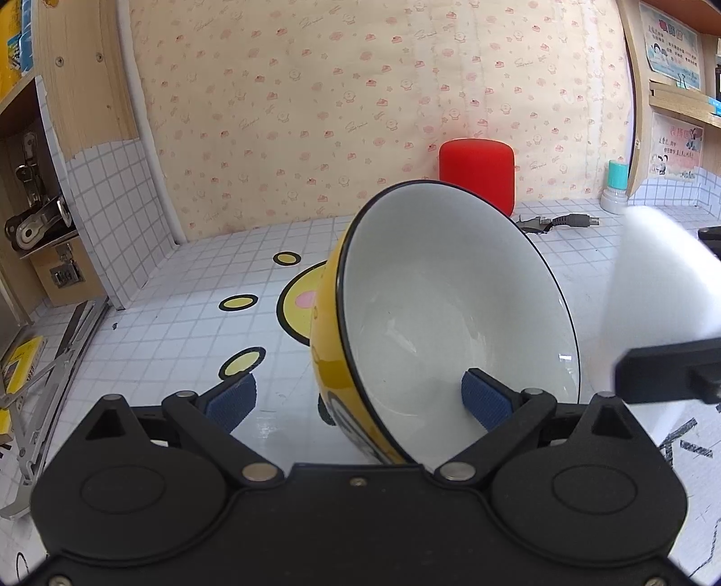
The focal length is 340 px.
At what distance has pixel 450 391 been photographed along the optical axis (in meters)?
0.136

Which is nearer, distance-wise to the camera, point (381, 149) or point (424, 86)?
point (424, 86)

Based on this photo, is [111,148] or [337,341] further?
[111,148]

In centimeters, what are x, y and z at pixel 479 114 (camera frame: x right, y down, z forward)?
(13.0, -19.3, 30.3)

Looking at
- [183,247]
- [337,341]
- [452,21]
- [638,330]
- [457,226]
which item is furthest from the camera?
[183,247]

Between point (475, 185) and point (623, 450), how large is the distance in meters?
0.274

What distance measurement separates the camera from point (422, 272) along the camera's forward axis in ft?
0.450

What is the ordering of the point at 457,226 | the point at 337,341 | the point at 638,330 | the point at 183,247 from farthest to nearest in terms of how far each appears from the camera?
the point at 183,247, the point at 638,330, the point at 457,226, the point at 337,341

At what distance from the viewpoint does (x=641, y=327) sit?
0.168m

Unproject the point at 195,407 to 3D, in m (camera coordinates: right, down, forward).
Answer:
(-0.050, 0.035, 0.091)

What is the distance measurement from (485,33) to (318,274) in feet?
0.988

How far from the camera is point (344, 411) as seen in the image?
82 millimetres

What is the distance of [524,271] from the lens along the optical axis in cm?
13.8

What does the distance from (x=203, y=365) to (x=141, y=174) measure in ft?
0.844

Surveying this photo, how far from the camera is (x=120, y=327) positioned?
0.248 m

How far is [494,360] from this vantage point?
0.475 ft

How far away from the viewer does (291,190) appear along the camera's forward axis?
0.356 m

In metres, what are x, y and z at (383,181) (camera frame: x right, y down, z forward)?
(0.028, -0.125, 0.352)

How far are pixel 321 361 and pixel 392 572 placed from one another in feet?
0.183

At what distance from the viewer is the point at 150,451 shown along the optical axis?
5.8cm

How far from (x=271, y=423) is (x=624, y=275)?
0.287 metres

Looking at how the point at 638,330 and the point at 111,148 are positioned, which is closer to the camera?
the point at 638,330

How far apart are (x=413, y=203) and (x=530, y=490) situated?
10.0 cm
